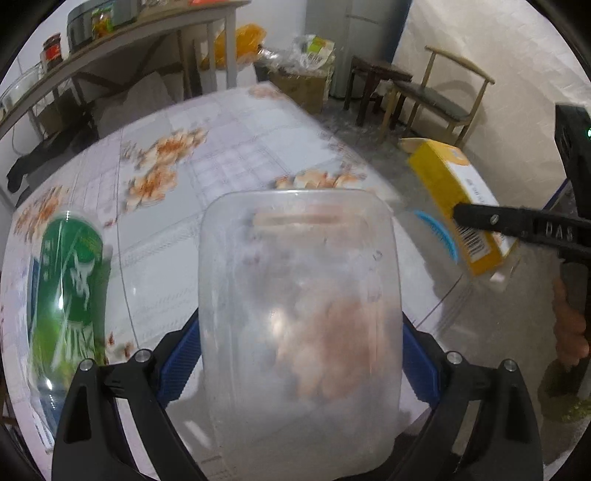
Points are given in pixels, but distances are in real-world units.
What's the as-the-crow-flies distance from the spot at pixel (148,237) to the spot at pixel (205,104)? Approximately 30.9 cm.
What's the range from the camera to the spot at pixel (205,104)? 34.1 cm, roughly.
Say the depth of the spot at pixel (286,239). Estimated at 8.9 cm.
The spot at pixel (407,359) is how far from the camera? Its depth is about 8.2 cm.
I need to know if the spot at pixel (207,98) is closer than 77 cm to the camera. Yes
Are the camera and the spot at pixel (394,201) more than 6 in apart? Yes
